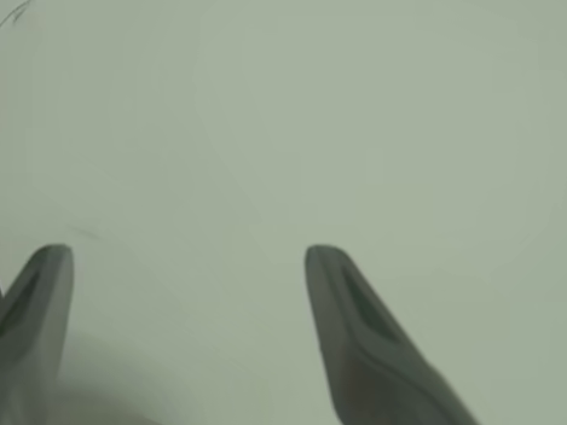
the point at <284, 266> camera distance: 0.68 metres.
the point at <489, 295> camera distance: 0.68 metres.
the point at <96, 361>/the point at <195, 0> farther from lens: The point at <96, 361>.
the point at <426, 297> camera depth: 0.69 metres.
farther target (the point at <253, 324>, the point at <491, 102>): The point at <253, 324>.
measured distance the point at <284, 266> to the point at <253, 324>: 0.10 metres.
